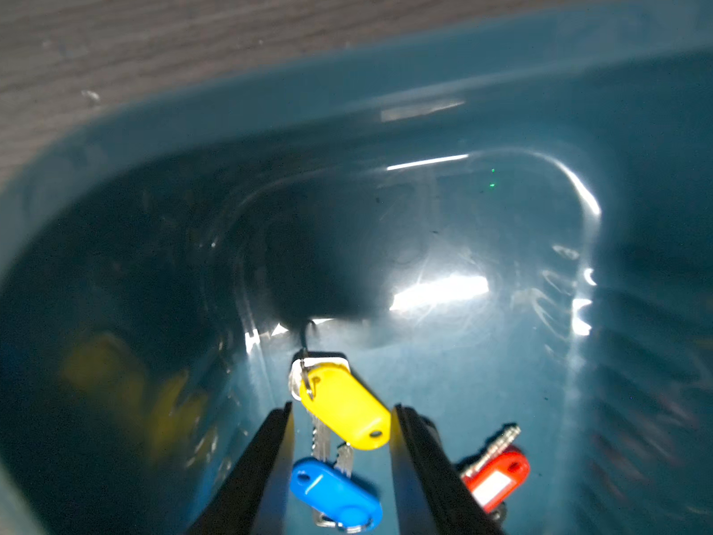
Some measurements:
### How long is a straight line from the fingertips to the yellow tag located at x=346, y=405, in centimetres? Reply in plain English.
The gap between the jaw tips and the yellow tag located at x=346, y=405 is about 2.2 cm.

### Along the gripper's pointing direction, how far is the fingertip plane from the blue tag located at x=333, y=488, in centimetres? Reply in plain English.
The approach-axis offset between the TCP and the blue tag located at x=333, y=488 is 1.3 cm.

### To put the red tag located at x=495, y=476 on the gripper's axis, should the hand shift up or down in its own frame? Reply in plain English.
For pointing at the red tag located at x=495, y=476, the required vertical shift in gripper coordinates is down.

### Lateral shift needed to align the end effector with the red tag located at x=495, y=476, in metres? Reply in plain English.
Laterally, the red tag located at x=495, y=476 lies away from the gripper tips by 0.072 m to the right.

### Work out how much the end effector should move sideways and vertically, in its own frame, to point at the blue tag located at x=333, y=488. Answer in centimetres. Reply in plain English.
The in-plane displacement from the gripper axis to the blue tag located at x=333, y=488 amounts to 0.1 cm to the left and 5.8 cm down.

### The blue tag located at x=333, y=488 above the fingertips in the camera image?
No.

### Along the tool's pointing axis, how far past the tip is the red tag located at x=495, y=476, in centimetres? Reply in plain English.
In the gripper's forward direction, the gap from the tips to the red tag located at x=495, y=476 measures 1.6 cm.

